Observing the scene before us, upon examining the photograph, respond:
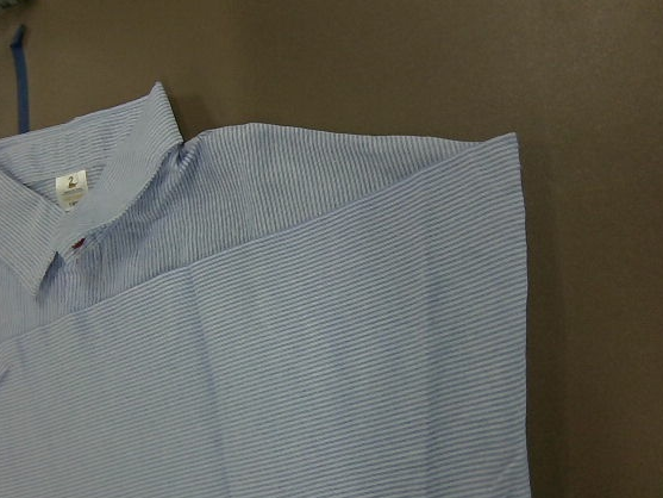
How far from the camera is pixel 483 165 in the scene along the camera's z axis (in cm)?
27.5

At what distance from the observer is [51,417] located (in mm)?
344

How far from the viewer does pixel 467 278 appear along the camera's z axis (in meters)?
0.273

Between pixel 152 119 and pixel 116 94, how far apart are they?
0.053 m

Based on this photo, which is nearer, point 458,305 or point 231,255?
point 458,305

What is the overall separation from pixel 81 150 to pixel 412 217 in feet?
0.744

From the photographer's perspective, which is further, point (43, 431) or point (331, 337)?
point (43, 431)

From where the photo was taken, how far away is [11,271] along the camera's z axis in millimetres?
373

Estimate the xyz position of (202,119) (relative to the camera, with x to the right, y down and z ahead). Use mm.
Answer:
(-79, -80, 338)

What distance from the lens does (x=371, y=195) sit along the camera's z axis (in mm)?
294

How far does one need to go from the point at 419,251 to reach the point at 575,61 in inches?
4.73

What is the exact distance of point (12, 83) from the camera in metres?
0.390

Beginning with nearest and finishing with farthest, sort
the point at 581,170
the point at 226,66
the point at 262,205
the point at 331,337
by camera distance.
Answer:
the point at 581,170, the point at 331,337, the point at 262,205, the point at 226,66

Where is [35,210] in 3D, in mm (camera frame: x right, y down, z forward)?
(-200, -26, 367)

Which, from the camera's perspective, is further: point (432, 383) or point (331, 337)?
point (331, 337)

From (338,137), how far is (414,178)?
0.051 meters

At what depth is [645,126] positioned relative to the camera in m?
0.261

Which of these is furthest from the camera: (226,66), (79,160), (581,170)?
(79,160)

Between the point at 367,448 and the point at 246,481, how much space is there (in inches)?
2.78

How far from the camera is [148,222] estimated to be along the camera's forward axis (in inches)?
13.45

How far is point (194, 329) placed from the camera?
1.049 ft

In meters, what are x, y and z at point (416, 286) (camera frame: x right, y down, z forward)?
(0.043, 0.019, 0.281)

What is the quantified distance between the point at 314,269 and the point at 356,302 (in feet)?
0.097
